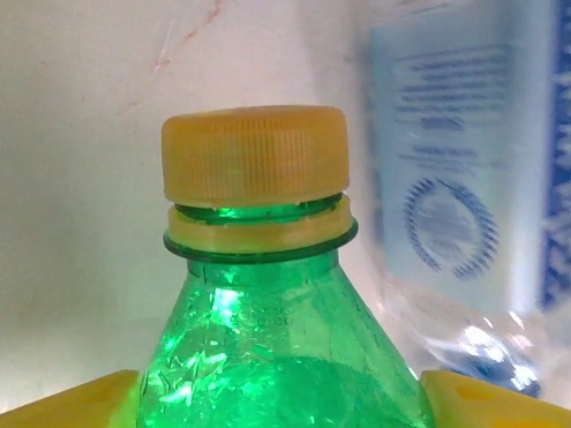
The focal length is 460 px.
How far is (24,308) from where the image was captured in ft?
0.336

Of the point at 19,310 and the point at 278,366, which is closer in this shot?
the point at 278,366

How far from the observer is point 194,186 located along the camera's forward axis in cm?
6.6

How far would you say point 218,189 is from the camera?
0.212 ft

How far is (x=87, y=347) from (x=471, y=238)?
4.02 inches

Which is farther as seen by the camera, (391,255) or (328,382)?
(391,255)

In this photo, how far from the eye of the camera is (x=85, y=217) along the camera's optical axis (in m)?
0.106

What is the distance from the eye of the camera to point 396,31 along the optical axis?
119 mm

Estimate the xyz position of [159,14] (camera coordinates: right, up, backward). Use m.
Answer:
(-0.029, 0.047, -0.107)

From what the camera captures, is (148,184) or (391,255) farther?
(391,255)

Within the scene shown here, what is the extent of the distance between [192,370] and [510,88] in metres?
0.088

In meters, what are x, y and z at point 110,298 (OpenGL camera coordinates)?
(-0.044, -0.021, -0.113)

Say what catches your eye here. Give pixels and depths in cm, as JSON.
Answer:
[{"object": "green bottle", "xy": [278, 367], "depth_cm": 6.9}]

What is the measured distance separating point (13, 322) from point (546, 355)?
0.143m

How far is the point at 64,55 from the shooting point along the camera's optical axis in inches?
3.84

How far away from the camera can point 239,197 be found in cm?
6.5

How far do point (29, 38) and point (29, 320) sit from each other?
62 millimetres

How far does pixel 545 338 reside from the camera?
4.94 inches
